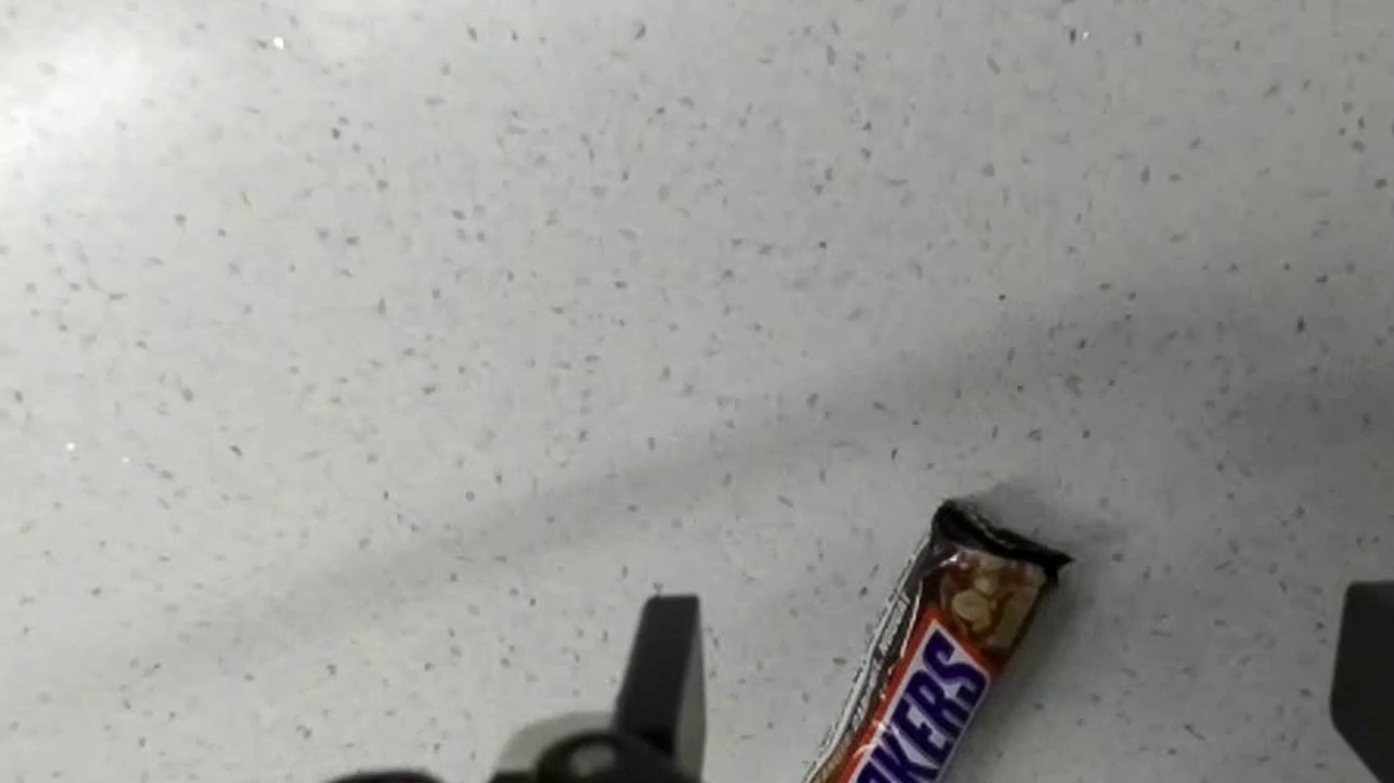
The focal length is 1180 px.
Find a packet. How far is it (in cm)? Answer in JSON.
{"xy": [918, 709], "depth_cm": 28.0}
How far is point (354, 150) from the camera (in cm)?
26.5
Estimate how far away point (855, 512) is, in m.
0.288
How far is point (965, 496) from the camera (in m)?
0.287
